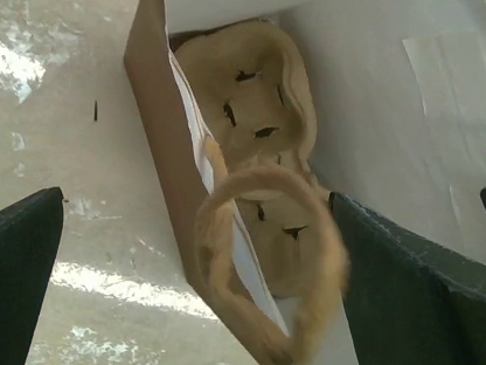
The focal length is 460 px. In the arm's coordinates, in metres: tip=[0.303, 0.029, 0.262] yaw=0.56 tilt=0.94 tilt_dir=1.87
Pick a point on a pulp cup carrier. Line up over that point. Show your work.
Pulp cup carrier: at (257, 100)
Going straight down, the gripper lands at: (108, 165)
Offset right in the picture: about 0.090 m
Offset up in the picture: about 0.047 m
Picture right, in the arm's axes = (cos(yaw), sin(yaw)) = (cos(0.56), sin(0.56)) = (0.847, 0.531)
Picture up, in the arm's axes = (-sin(yaw), cos(yaw)) = (-0.531, 0.847)
Move = offset right * picture right + offset up * picture up = 0.090 * (0.847, 0.531) + 0.047 * (-0.531, 0.847) = (0.051, 0.088) m
Target = tip + move = (0.303, 0.029) + (0.051, 0.088) = (0.354, 0.117) m
Distance to move = sqrt(0.051^2 + 0.088^2) = 0.102 m
Lined up to begin with (within 0.02 m)? 0.102 >= 0.02, so no
